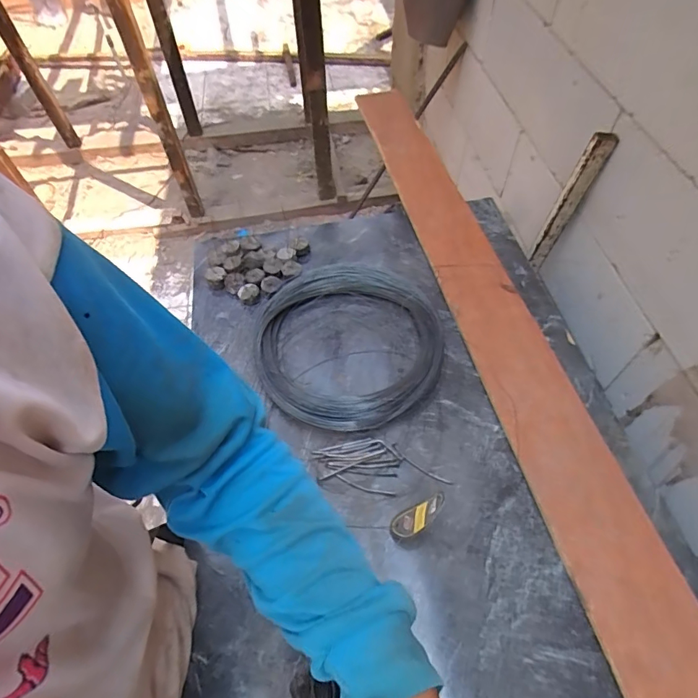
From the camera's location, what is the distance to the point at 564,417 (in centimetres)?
63.4

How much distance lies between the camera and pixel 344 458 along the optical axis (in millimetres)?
624

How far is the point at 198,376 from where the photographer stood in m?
0.337

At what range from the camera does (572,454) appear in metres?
0.605

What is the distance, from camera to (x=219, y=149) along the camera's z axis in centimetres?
209.3

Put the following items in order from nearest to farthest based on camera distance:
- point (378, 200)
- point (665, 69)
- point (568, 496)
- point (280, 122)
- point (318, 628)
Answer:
point (318, 628) → point (568, 496) → point (665, 69) → point (378, 200) → point (280, 122)

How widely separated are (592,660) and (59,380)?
582 millimetres

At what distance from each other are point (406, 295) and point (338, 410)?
24.4cm

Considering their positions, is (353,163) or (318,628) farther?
(353,163)

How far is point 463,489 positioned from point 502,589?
12.2 cm

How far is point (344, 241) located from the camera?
87.6cm

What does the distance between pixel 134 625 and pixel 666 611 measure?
547 mm

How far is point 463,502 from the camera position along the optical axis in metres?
0.589

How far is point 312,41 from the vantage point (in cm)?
137.8

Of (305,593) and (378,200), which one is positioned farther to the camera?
(378,200)

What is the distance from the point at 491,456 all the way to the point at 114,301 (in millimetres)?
520

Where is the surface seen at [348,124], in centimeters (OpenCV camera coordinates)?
(-0.1, -107.1, 214.9)

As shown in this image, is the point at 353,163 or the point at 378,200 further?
the point at 353,163

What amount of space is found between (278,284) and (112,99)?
224.2 cm

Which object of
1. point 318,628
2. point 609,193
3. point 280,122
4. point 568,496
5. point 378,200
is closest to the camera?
point 318,628

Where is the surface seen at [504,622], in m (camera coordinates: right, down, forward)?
(0.176, 0.311, 0.512)

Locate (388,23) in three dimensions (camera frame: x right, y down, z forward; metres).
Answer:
(0.206, -1.685, 2.327)

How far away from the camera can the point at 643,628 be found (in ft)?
1.615
